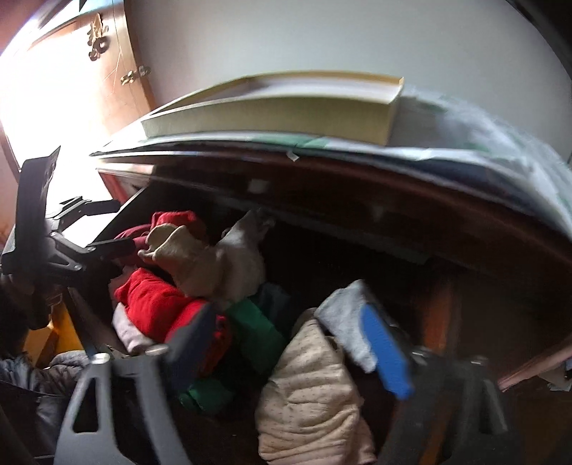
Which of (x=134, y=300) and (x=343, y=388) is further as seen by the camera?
(x=134, y=300)

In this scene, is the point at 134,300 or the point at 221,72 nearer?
the point at 134,300

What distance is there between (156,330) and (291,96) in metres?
0.212

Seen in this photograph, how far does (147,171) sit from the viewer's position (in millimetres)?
265

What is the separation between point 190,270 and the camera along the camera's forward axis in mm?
176

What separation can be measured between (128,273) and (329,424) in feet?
0.933

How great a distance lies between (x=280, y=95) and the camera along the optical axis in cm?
13.1

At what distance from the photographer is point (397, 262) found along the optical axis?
247 millimetres

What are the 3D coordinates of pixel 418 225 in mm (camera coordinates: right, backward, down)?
(84, -124, -13)

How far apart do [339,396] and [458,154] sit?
17.9cm

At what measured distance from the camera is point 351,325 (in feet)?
0.515

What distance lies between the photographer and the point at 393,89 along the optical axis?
0.866 feet

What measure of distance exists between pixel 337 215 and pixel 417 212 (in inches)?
2.28

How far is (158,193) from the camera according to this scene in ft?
0.998

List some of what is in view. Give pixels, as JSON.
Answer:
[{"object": "sunlit wooden door", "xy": [72, 72]}]

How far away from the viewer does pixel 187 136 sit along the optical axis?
18.7 centimetres

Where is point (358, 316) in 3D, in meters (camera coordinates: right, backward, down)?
(0.054, -0.159, 0.055)

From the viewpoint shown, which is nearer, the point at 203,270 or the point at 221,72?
the point at 203,270
